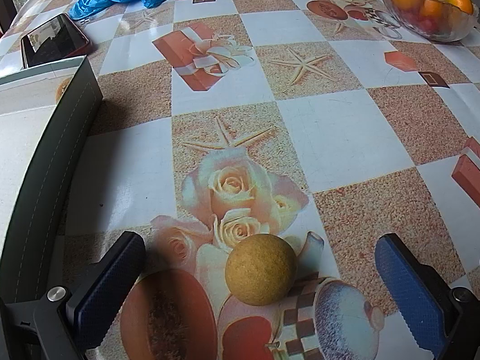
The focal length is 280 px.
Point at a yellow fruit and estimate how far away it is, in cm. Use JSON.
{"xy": [260, 267], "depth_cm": 8.9}
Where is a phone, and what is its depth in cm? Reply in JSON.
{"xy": [57, 39], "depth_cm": 22.4}
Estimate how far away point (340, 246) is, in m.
0.114
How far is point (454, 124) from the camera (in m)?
0.162
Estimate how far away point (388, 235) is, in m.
0.100
